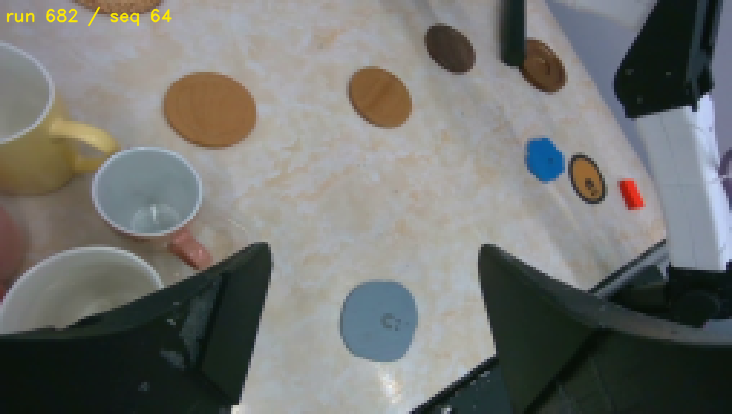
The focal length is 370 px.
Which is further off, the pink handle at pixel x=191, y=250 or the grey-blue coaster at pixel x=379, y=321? the grey-blue coaster
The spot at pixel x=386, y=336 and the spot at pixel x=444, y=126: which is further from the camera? the spot at pixel x=444, y=126
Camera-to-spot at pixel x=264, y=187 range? 39 cm
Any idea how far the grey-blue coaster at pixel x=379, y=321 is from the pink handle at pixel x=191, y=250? 20 cm
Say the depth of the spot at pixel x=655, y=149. 41 cm
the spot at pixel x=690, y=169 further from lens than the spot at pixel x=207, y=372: yes
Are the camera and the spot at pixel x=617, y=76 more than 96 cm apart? no
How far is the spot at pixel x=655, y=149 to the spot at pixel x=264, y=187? 43 cm
